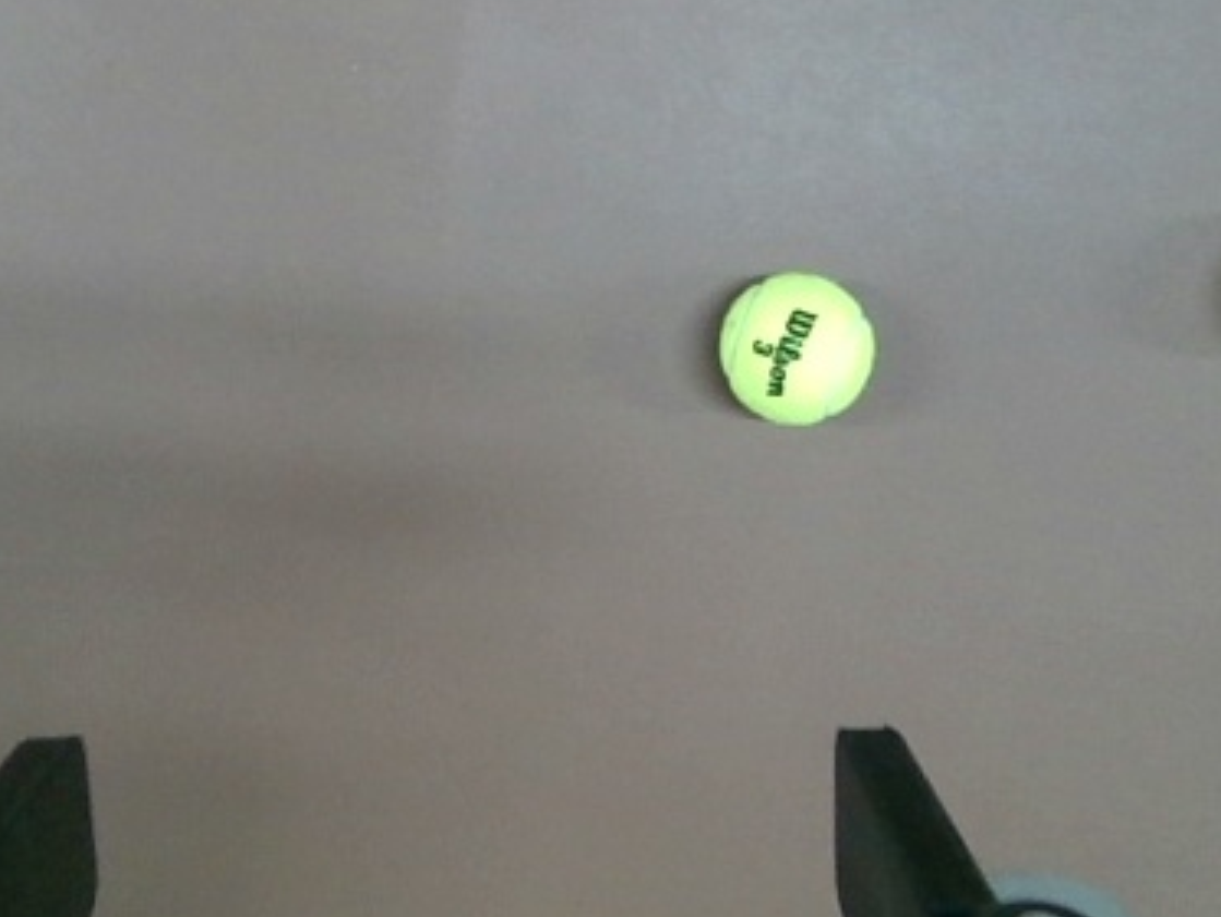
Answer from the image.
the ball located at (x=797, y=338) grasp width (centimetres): 6.6
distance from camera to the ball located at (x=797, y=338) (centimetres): 55.3
